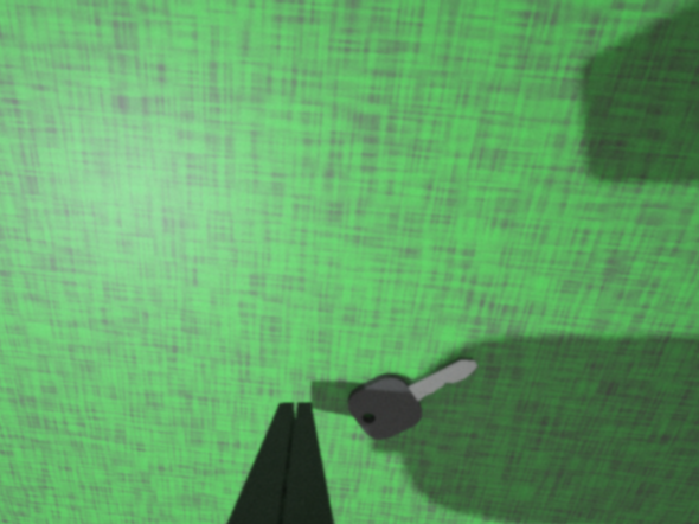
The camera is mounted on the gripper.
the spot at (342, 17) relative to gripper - right 0 inches, up 4 inches and forward 0 inches
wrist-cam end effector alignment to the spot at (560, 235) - right 3 inches and up 2 inches
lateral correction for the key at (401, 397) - right
